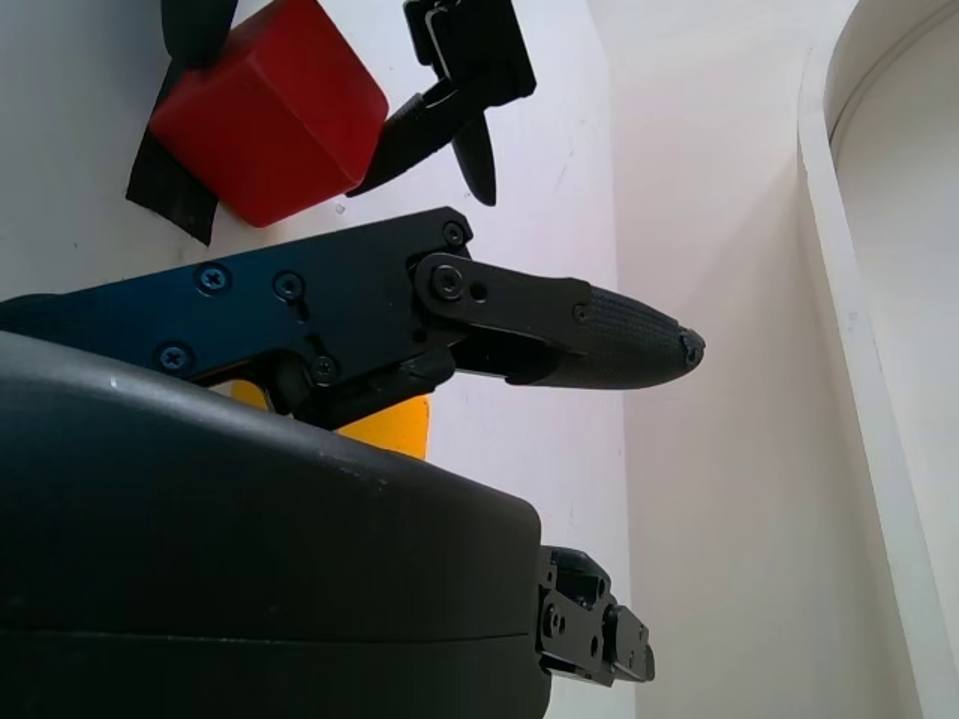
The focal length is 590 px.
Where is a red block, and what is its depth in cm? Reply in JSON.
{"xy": [277, 126], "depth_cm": 16.7}
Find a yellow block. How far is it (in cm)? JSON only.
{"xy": [400, 427], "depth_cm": 18.0}
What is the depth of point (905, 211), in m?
0.575
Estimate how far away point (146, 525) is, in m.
0.051
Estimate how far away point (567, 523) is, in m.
0.424
